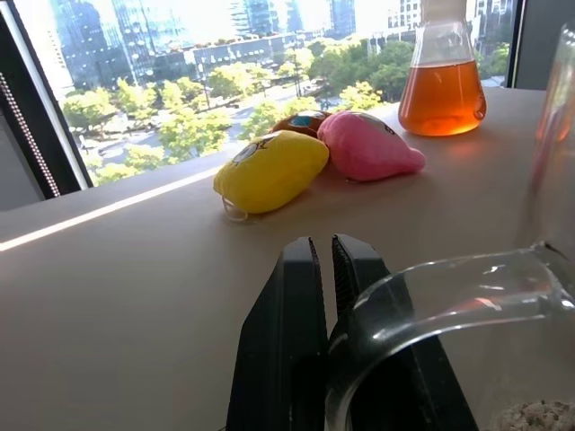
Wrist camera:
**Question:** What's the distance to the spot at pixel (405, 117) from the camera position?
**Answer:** 39.7 centimetres

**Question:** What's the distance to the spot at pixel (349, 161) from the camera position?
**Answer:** 29.5 centimetres

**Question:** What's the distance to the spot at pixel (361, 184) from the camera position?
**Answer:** 31.5 centimetres

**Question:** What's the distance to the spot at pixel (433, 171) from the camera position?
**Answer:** 31.9 centimetres

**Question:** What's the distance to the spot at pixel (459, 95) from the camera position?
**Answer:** 36.7 centimetres

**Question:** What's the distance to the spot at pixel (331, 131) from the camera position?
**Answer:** 30.1 centimetres

